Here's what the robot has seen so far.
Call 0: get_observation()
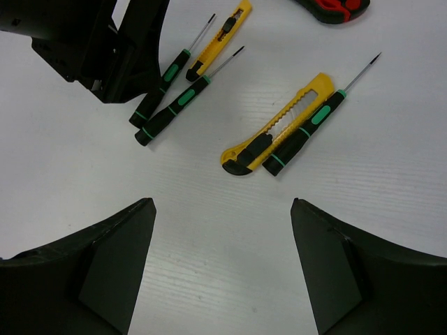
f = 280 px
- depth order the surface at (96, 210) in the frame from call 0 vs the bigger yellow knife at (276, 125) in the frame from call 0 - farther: The surface at (96, 210) in the frame from call 0
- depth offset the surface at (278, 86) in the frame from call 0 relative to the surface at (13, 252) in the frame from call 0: -2.7 inches
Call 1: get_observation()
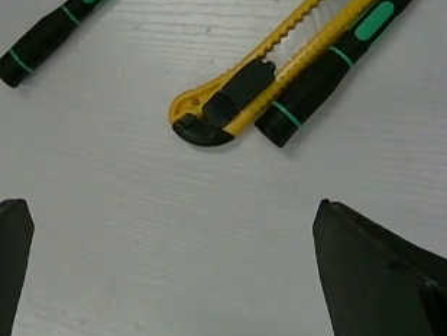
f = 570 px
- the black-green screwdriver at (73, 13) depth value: 10.8 inches
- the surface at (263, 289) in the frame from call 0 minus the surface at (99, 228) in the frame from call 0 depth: 5.9 inches
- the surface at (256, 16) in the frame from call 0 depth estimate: 11.0 inches
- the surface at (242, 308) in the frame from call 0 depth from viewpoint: 10.0 inches
